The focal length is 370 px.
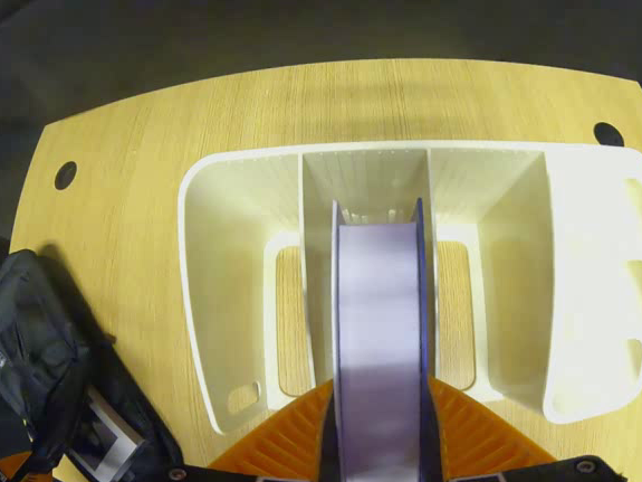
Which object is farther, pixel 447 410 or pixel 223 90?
pixel 223 90

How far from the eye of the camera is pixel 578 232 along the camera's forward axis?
0.188 metres

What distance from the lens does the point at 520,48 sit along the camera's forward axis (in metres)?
0.332

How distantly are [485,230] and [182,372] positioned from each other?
379 mm

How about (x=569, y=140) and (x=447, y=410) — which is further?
(x=569, y=140)

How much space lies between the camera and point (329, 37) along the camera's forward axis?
0.358 metres

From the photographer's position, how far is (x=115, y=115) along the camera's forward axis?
1.616 ft

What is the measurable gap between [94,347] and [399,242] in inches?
16.81

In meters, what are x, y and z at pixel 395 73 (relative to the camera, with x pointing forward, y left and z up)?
(0.427, -0.094, 0.258)

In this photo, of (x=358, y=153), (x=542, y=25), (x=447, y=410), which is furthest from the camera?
(x=542, y=25)

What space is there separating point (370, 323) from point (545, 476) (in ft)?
0.285

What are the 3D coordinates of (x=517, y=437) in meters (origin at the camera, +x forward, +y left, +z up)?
(0.084, -0.059, -0.071)

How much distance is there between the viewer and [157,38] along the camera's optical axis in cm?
33.1

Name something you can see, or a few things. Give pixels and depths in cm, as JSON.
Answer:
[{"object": "wooden desk", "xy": [146, 166], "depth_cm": 45.4}, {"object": "white bookshelf", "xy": [602, 276], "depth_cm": 18.4}, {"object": "book", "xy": [380, 333], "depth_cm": 12.8}]

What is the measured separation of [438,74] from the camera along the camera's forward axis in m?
0.418

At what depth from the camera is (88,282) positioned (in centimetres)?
42.6

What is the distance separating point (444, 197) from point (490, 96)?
0.249 metres

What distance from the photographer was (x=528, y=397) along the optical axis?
0.685 feet
